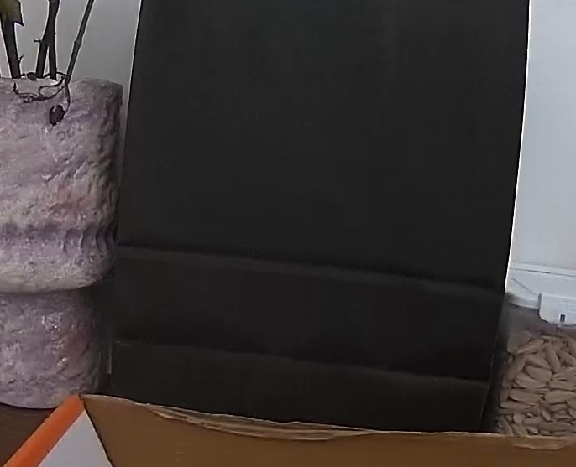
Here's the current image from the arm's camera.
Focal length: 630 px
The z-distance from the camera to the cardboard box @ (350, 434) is 0.29 m.
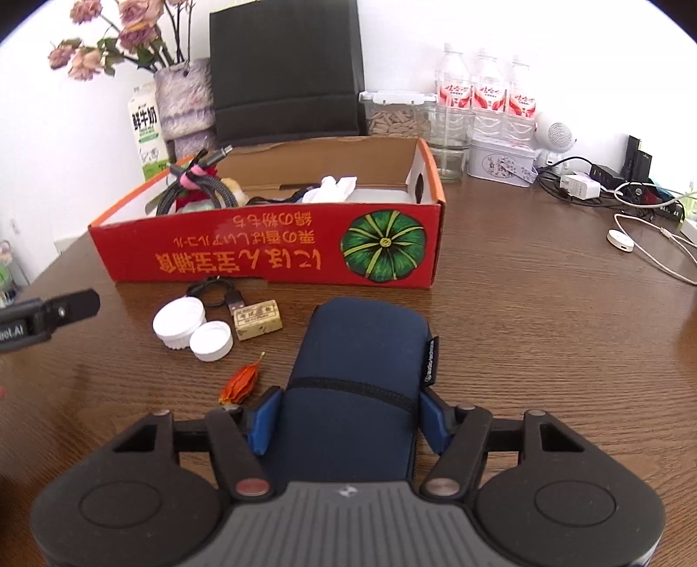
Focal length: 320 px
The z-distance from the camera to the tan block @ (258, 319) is 0.21 m.
